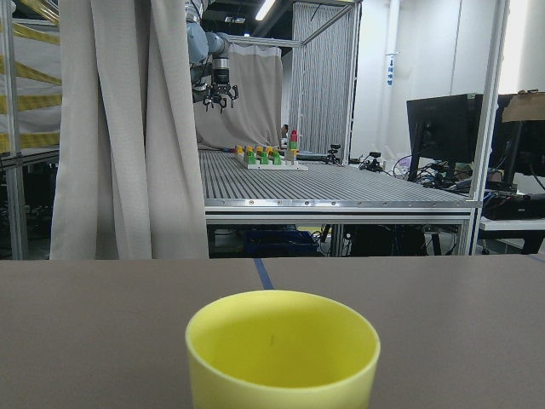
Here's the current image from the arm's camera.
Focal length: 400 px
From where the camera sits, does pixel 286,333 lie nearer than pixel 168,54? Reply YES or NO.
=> YES
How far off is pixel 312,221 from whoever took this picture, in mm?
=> 1122 millimetres
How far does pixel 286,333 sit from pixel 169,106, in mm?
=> 871 millimetres
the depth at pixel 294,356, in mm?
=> 197 millimetres
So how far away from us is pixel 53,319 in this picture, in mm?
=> 339 millimetres
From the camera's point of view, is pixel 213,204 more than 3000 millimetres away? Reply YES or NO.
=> NO
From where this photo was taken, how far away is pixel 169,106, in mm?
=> 967 millimetres
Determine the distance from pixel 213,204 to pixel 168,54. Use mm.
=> 386 millimetres
